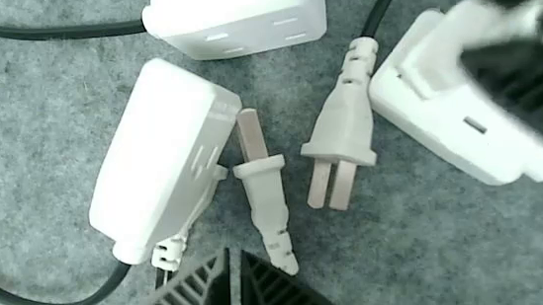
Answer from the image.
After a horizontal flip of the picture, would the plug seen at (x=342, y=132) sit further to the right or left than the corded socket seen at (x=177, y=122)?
Left

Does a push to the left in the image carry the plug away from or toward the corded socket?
Toward

